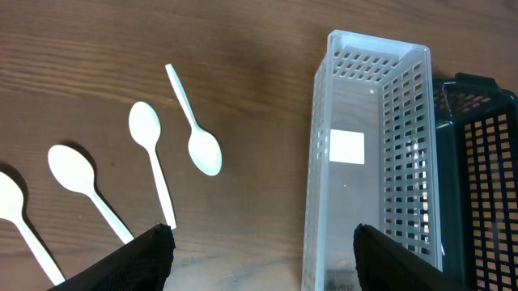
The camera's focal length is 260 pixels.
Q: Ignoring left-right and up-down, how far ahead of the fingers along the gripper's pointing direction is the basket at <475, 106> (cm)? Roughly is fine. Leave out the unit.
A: 27
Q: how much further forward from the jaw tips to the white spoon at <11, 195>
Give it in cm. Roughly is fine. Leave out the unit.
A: 17
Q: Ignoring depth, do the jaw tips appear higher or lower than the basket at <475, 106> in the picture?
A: lower
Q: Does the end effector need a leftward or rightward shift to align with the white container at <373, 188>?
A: right
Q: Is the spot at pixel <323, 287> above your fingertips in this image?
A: no
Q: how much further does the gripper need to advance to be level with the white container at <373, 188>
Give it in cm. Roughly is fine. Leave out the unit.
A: 23
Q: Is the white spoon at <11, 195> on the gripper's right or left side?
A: left
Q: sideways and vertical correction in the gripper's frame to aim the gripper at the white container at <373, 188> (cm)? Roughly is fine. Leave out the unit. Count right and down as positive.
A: 16, 14
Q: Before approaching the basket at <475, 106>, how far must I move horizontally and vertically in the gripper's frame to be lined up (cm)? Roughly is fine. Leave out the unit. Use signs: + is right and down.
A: 29, 3
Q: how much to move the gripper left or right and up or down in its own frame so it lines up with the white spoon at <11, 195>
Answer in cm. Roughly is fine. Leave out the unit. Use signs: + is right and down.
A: -28, 11
